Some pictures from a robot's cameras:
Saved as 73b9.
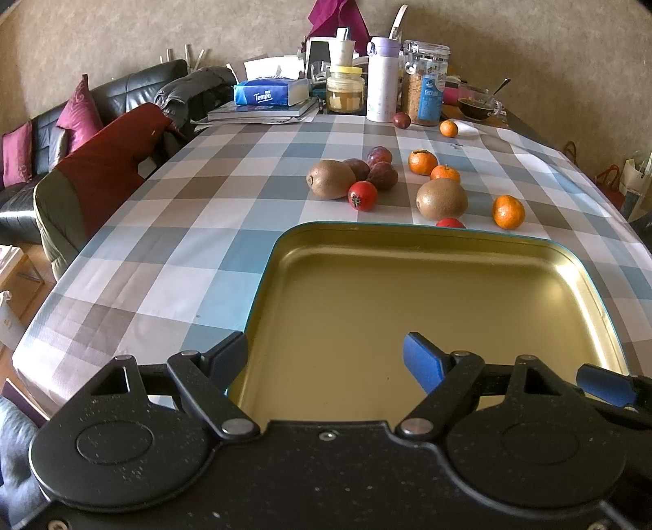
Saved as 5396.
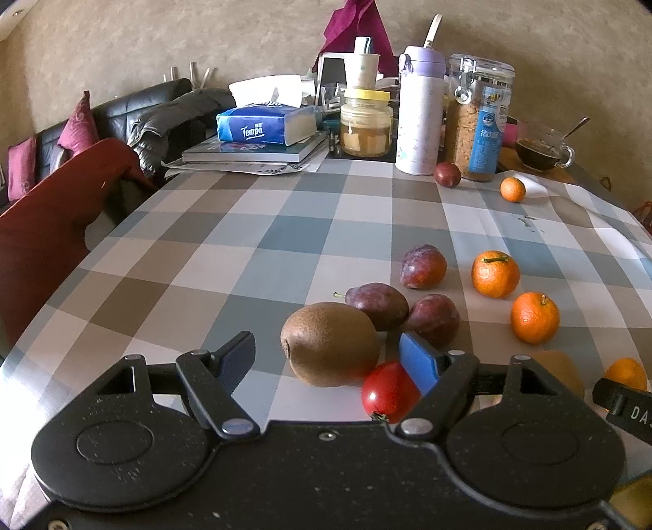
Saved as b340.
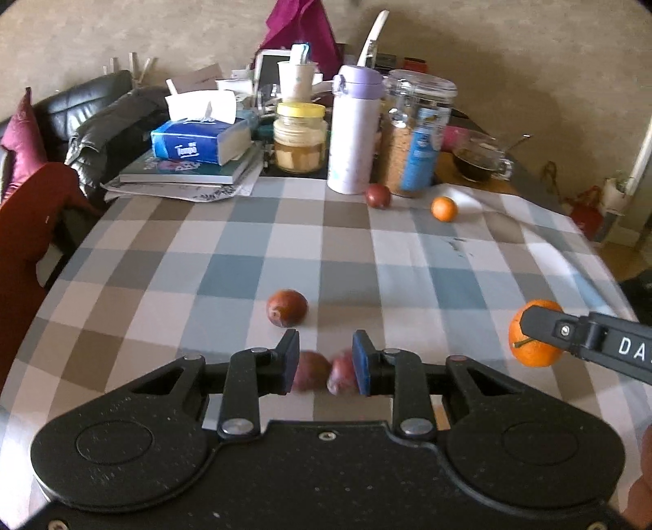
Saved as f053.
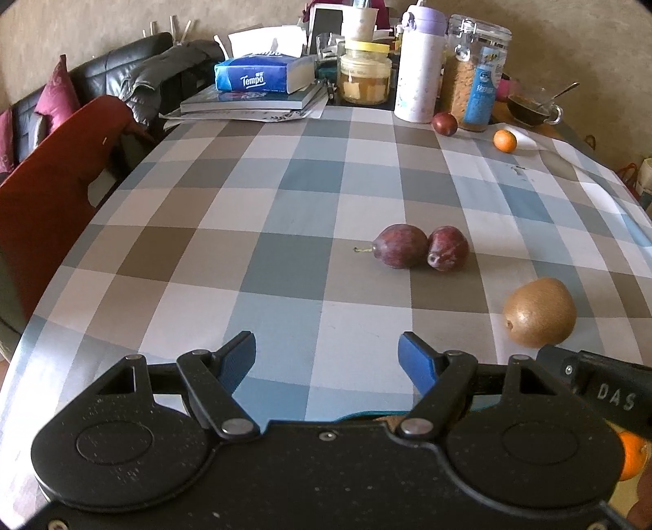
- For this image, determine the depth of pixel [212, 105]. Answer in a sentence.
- I'd say 17.9 in.
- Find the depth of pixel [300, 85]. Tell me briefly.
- About 18.6 in.
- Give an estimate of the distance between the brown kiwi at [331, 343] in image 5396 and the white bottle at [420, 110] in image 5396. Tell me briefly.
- Around 14.0 in.
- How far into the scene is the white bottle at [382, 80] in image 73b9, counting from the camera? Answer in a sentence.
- It's roughly 21.2 in from the lens.
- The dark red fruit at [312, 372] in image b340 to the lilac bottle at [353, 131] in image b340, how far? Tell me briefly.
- Approximately 12.5 in.
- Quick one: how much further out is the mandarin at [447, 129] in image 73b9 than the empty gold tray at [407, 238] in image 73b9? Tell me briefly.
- 10.2 in farther.
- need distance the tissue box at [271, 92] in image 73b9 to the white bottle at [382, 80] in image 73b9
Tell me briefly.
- 10.3 in or so.
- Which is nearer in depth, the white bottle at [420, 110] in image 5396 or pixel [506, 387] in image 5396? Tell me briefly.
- Going with pixel [506, 387] in image 5396.
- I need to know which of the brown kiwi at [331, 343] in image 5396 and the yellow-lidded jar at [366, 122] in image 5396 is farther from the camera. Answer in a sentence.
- It's the yellow-lidded jar.
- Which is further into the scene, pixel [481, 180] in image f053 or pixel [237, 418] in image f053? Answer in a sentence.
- It's pixel [481, 180] in image f053.
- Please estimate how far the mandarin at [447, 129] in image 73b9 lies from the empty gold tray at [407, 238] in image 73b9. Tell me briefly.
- Roughly 15.7 in.
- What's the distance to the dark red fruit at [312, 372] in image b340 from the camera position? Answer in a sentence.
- The dark red fruit at [312, 372] in image b340 sits about 8.6 in away.
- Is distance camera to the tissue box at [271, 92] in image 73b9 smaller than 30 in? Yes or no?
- Yes.
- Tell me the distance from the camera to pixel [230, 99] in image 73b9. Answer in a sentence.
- It's roughly 39.5 in from the lens.
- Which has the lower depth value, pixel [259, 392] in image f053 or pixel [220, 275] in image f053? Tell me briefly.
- Looks like pixel [259, 392] in image f053.
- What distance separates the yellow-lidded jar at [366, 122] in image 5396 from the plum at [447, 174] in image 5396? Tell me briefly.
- approx 6.2 in
